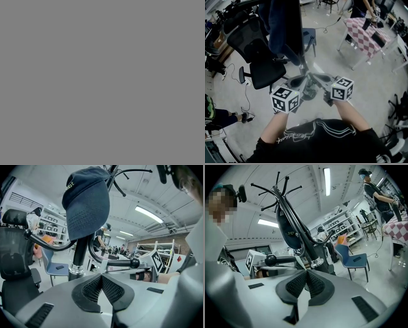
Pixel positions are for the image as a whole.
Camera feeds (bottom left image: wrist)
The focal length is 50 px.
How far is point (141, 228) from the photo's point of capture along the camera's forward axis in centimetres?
264.7

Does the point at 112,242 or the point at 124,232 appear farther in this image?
the point at 112,242

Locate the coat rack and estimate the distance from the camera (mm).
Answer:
[80,251], 122 mm

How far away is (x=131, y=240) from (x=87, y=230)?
5.12 meters

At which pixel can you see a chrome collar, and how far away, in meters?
[75, 269], 0.123 meters

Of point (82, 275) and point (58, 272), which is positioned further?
point (58, 272)

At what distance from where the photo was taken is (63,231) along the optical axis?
160.30 inches

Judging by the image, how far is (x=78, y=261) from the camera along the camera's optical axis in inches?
4.95

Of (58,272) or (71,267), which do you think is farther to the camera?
(58,272)

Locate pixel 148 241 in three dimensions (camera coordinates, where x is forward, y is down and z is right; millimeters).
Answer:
(3002, -419, 3444)

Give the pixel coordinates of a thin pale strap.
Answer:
[103,265]

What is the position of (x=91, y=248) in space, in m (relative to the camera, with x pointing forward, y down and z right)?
(0.121, 0.005, -0.025)

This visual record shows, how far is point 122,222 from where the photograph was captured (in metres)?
2.87

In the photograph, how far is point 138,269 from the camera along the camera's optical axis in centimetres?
11.0

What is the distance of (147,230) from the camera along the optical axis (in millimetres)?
2474

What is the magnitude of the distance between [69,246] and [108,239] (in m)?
4.84

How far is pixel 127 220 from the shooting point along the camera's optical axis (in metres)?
2.77

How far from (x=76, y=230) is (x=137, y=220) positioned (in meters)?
3.34

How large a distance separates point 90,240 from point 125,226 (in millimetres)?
4068

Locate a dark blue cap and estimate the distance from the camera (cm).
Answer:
(87, 204), 7.1 cm

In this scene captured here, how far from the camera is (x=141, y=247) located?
326.7cm
